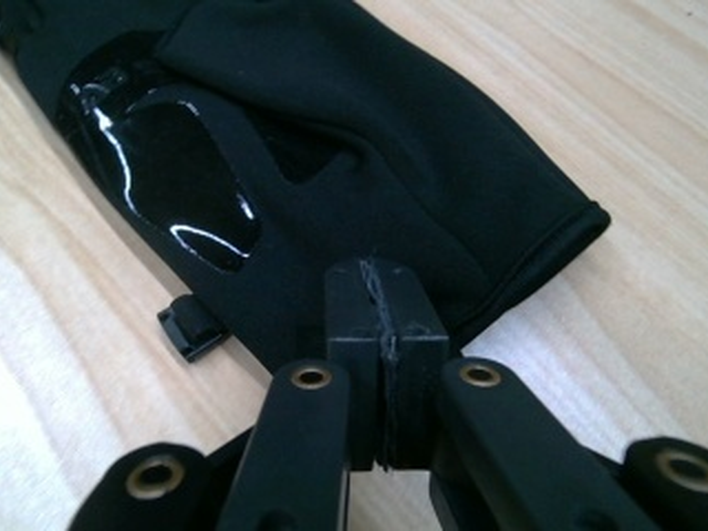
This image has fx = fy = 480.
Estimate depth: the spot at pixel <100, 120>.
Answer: 11.4 centimeters or so.
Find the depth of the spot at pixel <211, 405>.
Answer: Looks like 10.6 centimeters.
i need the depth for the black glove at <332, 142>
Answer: Looks like 11.8 centimeters.
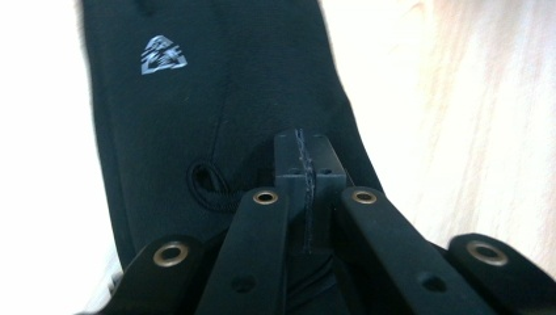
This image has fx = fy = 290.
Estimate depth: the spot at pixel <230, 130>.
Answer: 15.1 centimeters or so.
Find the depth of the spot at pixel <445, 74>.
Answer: Looks like 18.7 centimeters.
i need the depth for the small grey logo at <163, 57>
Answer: Looks like 15.9 centimeters.
